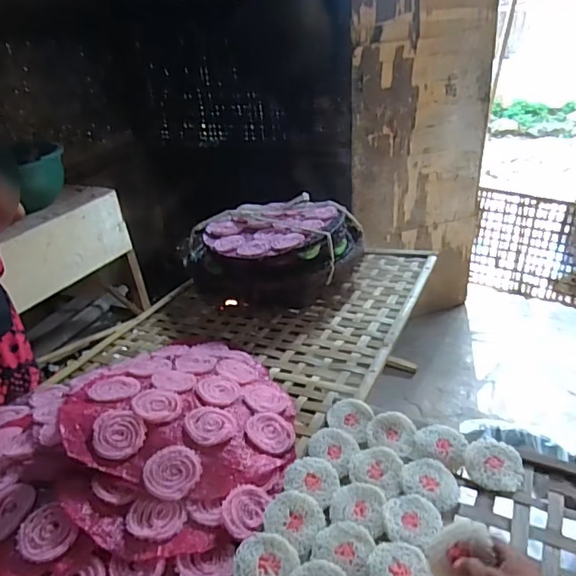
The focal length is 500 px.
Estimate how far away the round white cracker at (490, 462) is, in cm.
69.9
